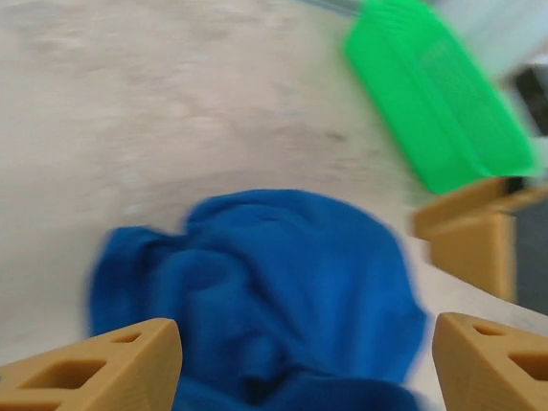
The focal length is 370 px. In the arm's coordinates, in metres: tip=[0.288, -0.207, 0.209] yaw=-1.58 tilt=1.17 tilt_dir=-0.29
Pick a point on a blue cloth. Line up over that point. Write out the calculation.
Blue cloth: pixel (276, 285)
Going straight down, the gripper lands at: (125, 409)
Offset right in the image ≈ 0.038 m
Offset up in the image ≈ 0.049 m
Image right, in the arm's axes = (cos(yaw), sin(yaw)) = (cos(-1.58), sin(-1.58)) = (-0.009, -1.000)
Image up, in the arm's axes = (-sin(yaw), cos(yaw)) = (1.000, -0.009)
Move = offset right · image right + offset up · image up = 0.038 · (-0.009, -1.000) + 0.049 · (1.000, -0.009) = (0.049, -0.038) m
Target = tip + move = (0.288, -0.207) + (0.049, -0.038) = (0.337, -0.245) m
Distance to move = √(0.049² + (-0.038)²) = 0.062 m
Lined up already (within 0.02 m)? 0.062 ≥ 0.02, so no
